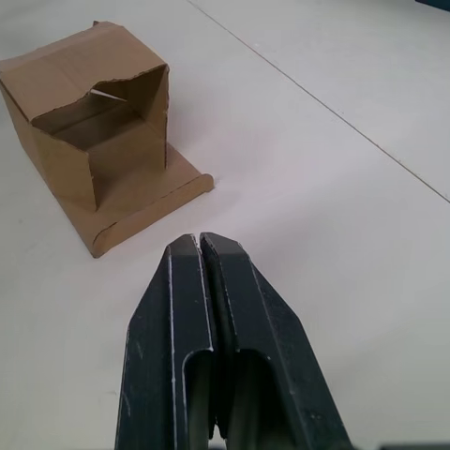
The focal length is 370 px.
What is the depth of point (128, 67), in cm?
25.0
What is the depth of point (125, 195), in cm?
26.7
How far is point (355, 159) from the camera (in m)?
0.287
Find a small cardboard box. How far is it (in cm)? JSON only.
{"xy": [97, 110], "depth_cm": 31.6}
